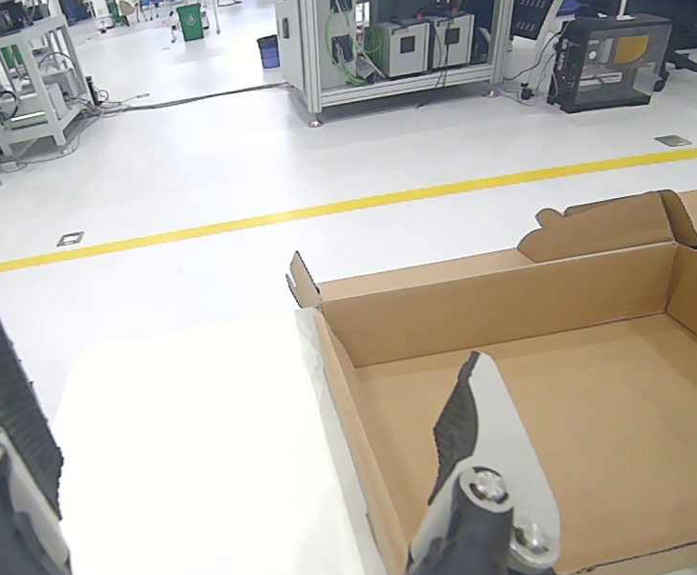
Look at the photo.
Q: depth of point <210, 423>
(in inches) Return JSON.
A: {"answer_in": 14.3}
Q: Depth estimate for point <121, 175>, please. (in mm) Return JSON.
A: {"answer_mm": 2675}
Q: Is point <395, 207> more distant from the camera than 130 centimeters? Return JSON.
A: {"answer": true}
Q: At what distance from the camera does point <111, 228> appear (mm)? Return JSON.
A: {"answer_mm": 2139}
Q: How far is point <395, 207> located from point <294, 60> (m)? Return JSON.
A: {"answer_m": 1.590}
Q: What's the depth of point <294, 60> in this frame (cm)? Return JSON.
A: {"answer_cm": 312.0}
